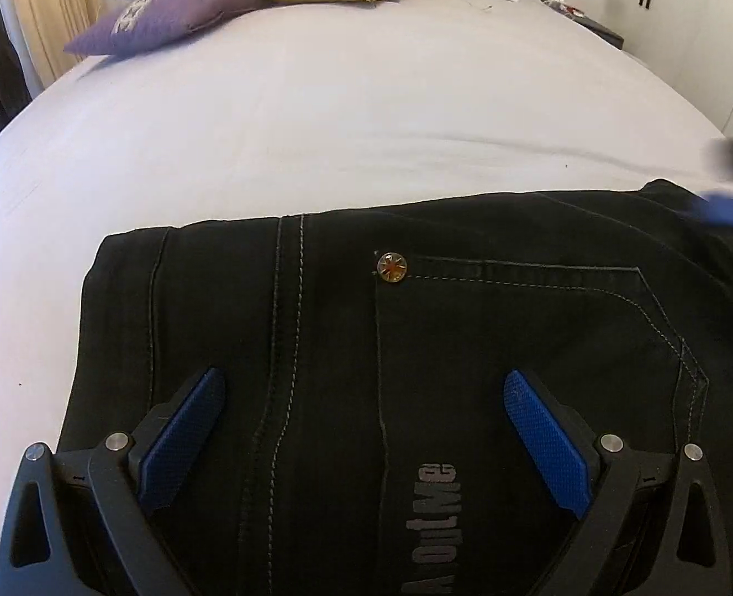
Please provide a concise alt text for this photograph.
A two-jawed gripper with blue pads is positioned over a dark garment lying on a white-covered bed.
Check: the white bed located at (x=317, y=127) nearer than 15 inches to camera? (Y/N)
Y.
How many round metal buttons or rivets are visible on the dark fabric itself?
There is one round metal button or rivet visible on the dark fabric.
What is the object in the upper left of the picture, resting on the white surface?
The object in the upper left is a purple cushion.
